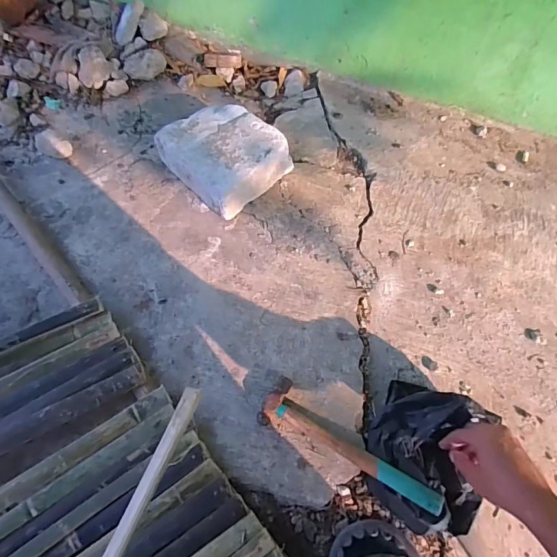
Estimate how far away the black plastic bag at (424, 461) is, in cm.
59.1
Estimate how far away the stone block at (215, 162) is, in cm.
83.7
